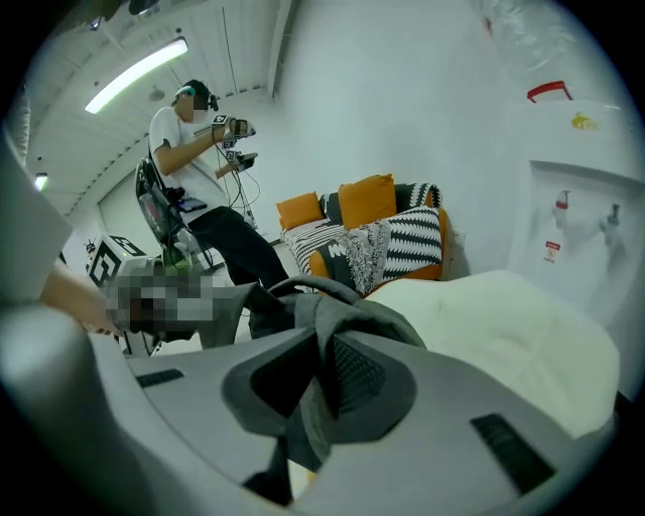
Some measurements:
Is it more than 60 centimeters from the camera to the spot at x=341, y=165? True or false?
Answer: True.
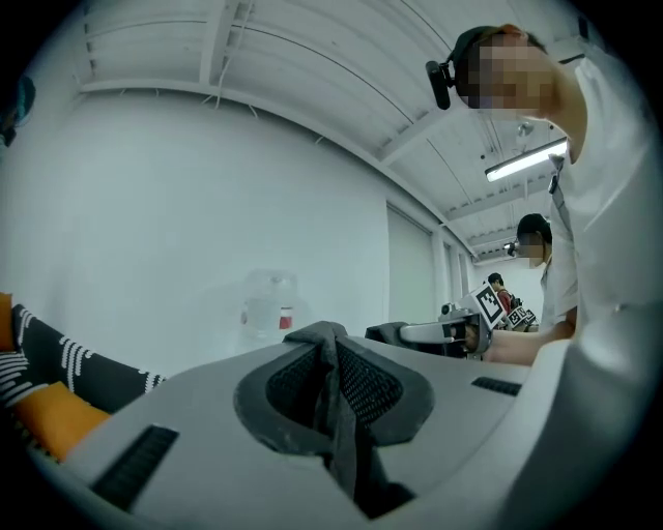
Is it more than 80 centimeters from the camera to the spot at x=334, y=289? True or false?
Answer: True.
